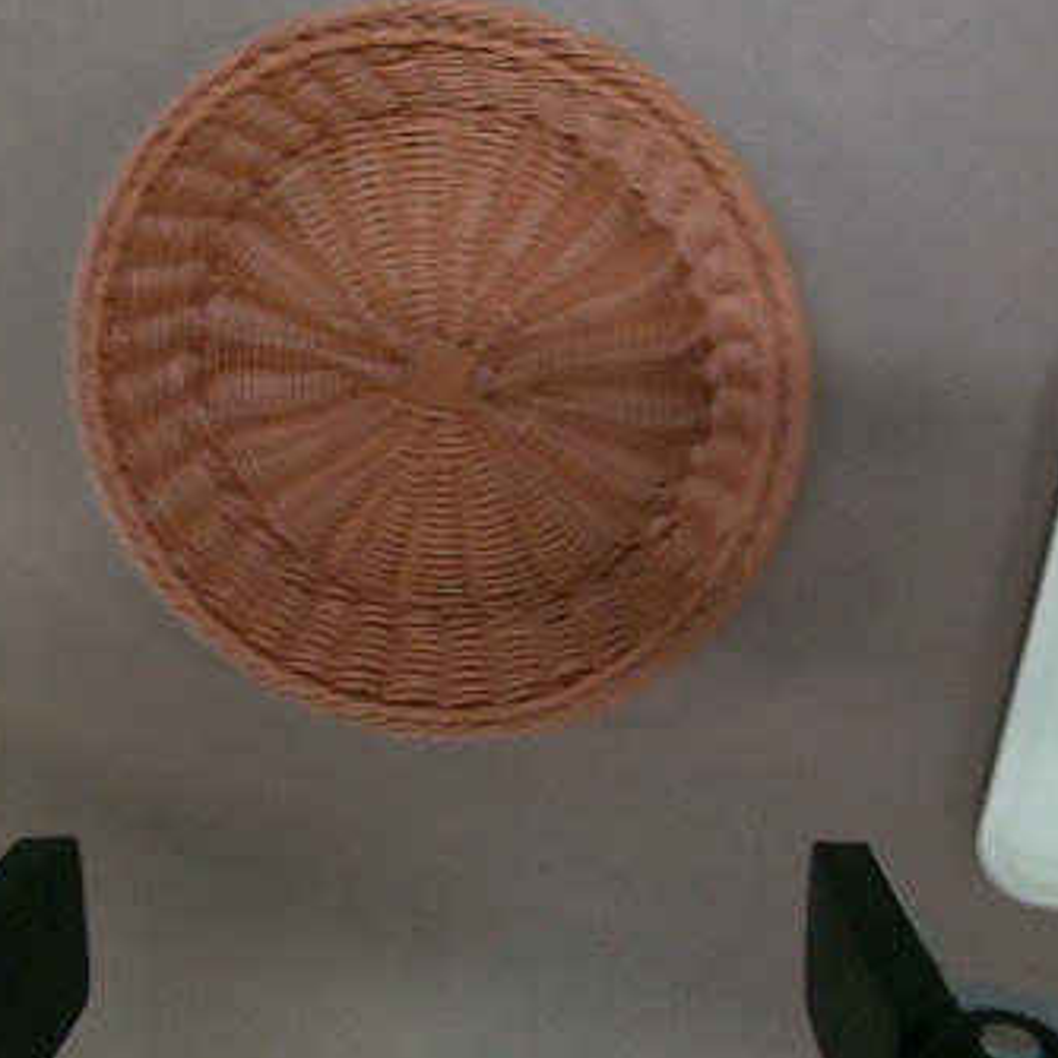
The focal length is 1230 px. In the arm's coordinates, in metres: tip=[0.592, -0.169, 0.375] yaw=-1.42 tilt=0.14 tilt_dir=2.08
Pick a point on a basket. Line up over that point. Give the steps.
Basket: at (445, 372)
Spot straight below the gripper: (628, 406)
Gap right in the image ≈ -0.078 m
Gap up in the image ≈ 0.014 m
Image right, in the arm's axes = (cos(yaw), sin(yaw)) = (cos(-1.42), sin(-1.42)) = (0.150, -0.989)
Image up, in the arm's axes = (-sin(yaw), cos(yaw)) = (0.989, 0.150)
Move = gap right × image right + gap up × image up = -0.078 × (0.150, -0.989) + 0.014 × (0.989, 0.150) = (0.002, 0.079) m
Goal = tip + move = (0.592, -0.169) + (0.002, 0.079) = (0.594, -0.090) m
Distance to move = √(0.002² + 0.079²) = 0.079 m
Lined up already (within 0.02 m)? 0.079 ≥ 0.02, so no
